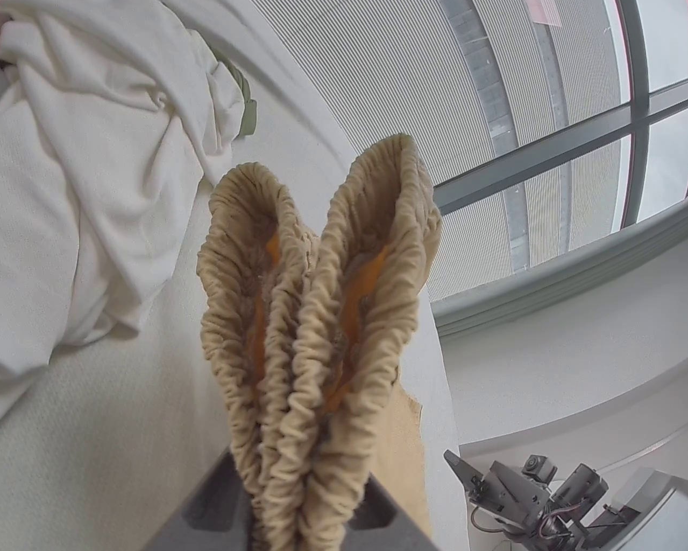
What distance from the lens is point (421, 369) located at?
650mm

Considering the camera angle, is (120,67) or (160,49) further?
(160,49)

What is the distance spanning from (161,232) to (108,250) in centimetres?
3.1

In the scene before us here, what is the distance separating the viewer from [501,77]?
1.015m

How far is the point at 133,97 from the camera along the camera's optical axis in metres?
0.087

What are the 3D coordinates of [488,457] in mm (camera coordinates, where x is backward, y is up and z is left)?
(-2006, -1477, -1271)

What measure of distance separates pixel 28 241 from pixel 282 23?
3.845 ft

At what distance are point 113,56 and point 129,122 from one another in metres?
0.037

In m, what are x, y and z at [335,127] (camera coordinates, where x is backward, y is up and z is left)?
(-0.817, 0.461, 0.011)

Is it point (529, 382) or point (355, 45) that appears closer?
point (355, 45)

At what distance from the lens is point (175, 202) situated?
11.4 cm

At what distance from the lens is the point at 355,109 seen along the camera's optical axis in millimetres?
1079

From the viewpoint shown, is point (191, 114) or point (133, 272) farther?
point (191, 114)

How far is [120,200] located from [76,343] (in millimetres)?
60

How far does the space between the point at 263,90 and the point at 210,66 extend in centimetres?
21.2

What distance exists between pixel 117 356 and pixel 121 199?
0.068 m

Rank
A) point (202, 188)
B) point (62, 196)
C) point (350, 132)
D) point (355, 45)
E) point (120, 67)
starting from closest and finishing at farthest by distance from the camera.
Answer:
point (62, 196), point (120, 67), point (202, 188), point (355, 45), point (350, 132)

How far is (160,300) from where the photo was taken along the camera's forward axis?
0.121m

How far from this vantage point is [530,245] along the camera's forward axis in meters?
1.592

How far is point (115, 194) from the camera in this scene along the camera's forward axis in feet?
0.250

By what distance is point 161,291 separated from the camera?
0.403ft

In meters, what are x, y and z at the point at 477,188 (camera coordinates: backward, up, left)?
(-1.312, 0.419, -0.664)

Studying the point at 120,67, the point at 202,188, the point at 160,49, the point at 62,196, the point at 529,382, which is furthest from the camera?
the point at 529,382
